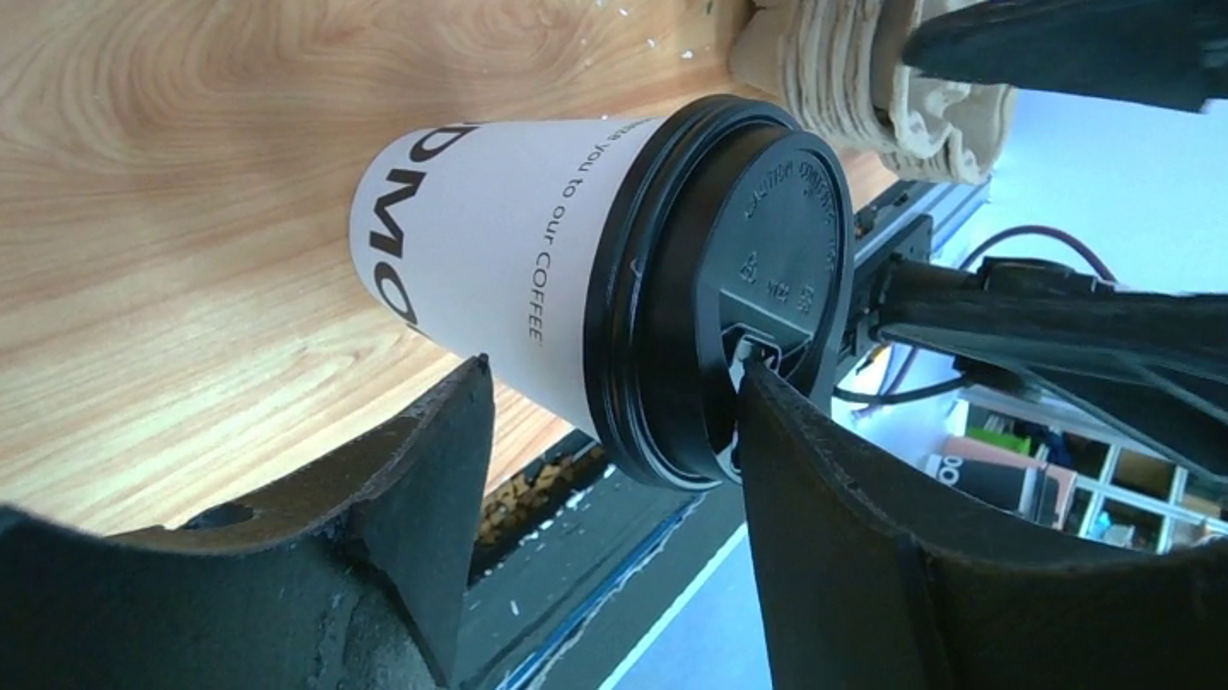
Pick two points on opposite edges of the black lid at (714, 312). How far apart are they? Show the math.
Actual span: about 8.1 cm
Edges: (682, 488), (754, 102)
Span in pixels = sqrt((754 - 682)^2 + (488 - 102)^2) = 393 px
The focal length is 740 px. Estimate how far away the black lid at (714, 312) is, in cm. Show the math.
Distance = focal length * actual span / span in pixels = 740 * 8.1 / 393 = 15.3 cm
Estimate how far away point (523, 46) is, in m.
0.25
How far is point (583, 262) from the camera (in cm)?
14.1
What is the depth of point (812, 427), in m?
0.11
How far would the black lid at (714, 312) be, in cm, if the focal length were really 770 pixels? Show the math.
Distance = focal length * actual span / span in pixels = 770 * 8.1 / 393 = 15.9 cm
